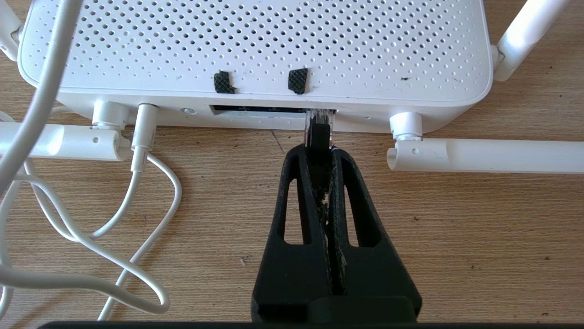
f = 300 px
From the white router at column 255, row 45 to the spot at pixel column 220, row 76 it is 20 mm.
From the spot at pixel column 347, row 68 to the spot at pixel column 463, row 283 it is 115 mm.
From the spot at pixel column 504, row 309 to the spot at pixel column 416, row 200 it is 63 mm.
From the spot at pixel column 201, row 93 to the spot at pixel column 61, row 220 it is 100 mm.
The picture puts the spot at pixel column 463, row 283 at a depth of 141 mm.
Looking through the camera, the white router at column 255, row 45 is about 123 mm away.
